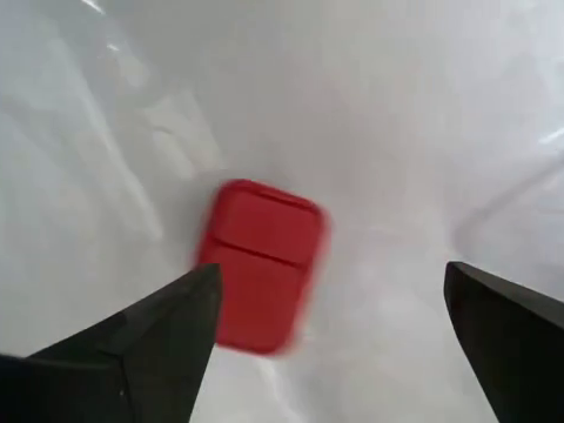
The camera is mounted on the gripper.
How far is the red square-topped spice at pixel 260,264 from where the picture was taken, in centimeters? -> About 14.9 centimeters
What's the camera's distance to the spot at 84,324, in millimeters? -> About 221 millimeters
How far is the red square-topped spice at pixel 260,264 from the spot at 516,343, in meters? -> About 0.093 meters
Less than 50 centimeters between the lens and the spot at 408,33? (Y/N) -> Y
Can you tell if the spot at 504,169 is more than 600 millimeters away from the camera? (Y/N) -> N
